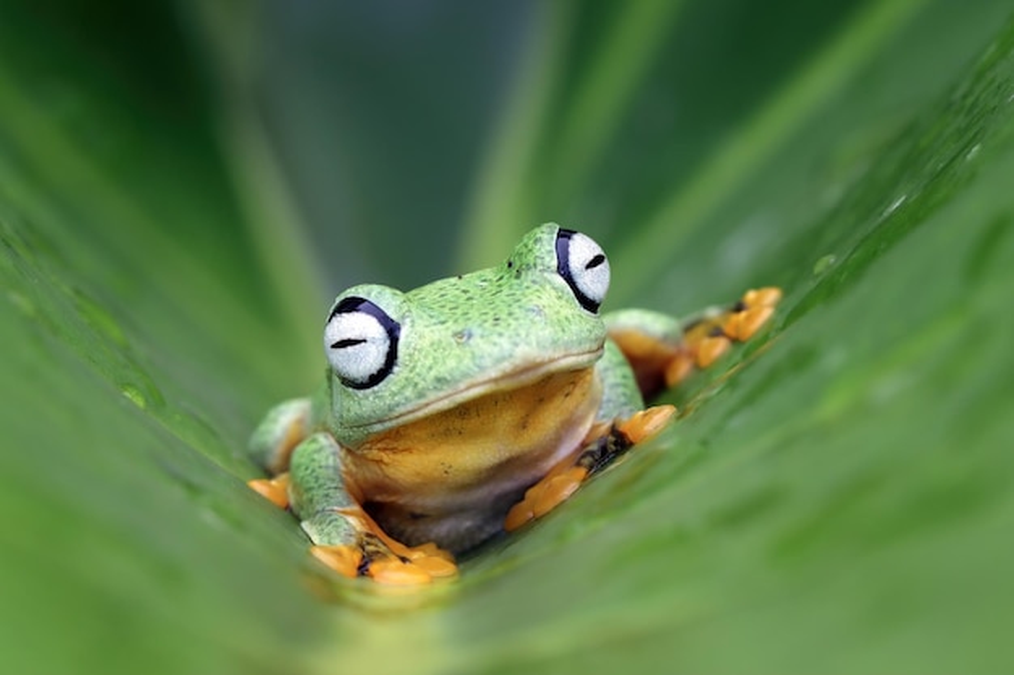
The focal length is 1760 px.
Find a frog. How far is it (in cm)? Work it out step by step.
Pixel: (477, 403)
Endpoints: (272, 500), (773, 287)
Size in the image = √((773 - 272)² + (500 - 287)²) = 544 px
Physical size ≈ 4.8 cm
Depth = focal length · physical size / size in the image = 1760 · 4.8 / 544 = 15.5 cm
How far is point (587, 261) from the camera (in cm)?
15.6
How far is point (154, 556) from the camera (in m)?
0.098
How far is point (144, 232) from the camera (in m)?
0.190
